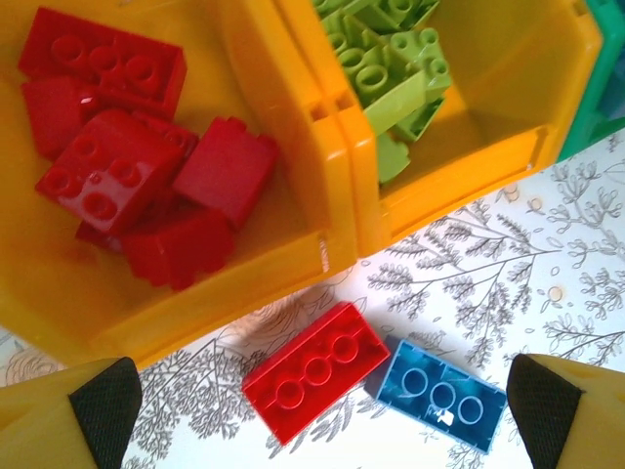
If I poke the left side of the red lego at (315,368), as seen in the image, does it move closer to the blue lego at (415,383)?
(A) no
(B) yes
(B) yes
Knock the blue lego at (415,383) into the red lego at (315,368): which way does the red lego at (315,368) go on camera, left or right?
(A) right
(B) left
(B) left
